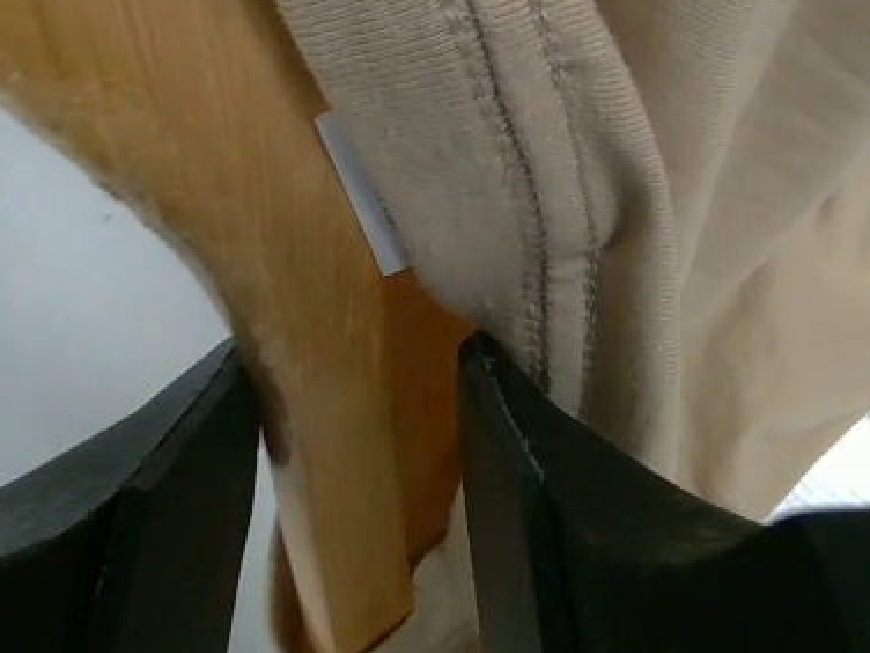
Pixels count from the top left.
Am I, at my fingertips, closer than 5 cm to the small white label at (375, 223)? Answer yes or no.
yes
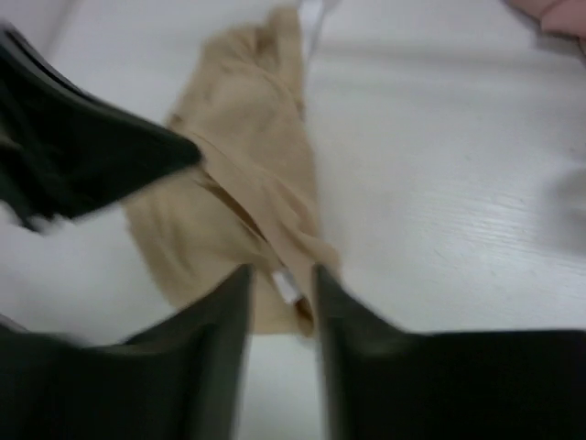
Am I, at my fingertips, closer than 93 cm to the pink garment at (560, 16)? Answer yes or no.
yes
